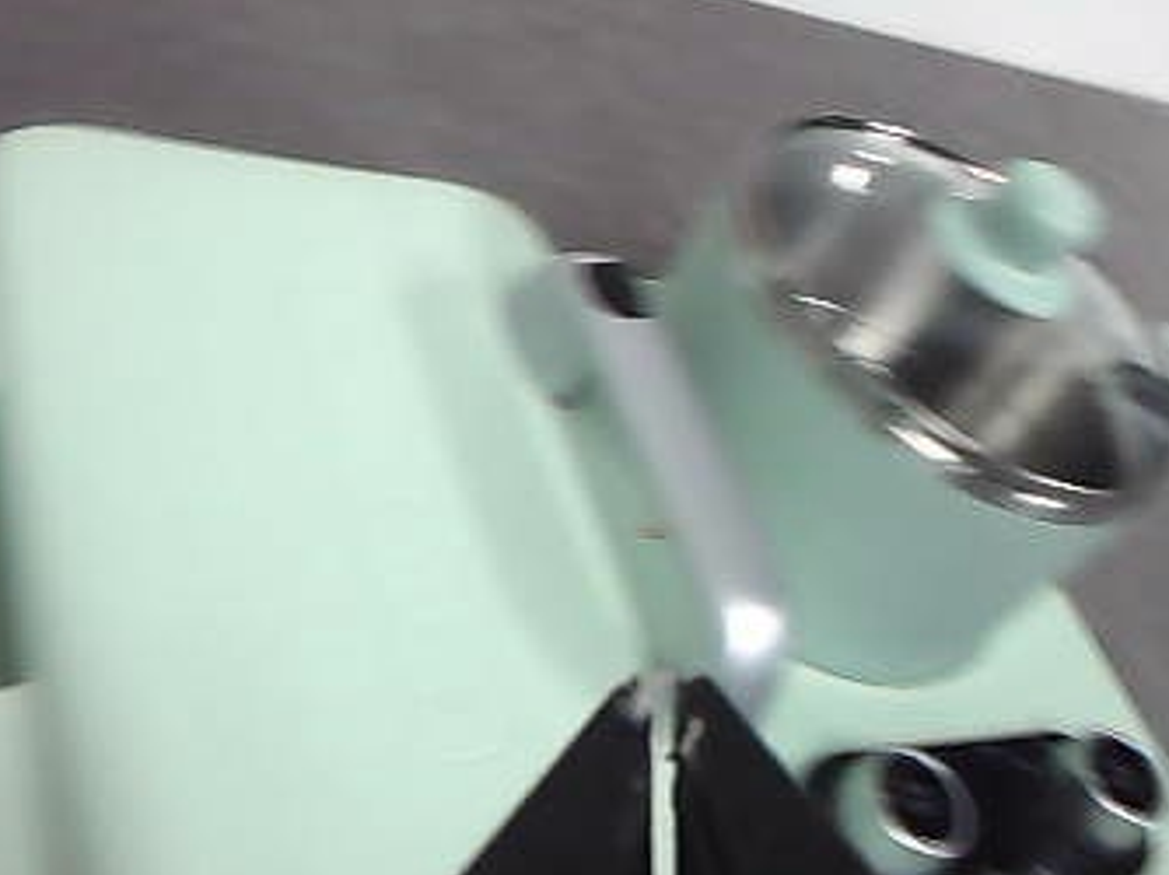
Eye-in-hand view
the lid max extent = 6 inches
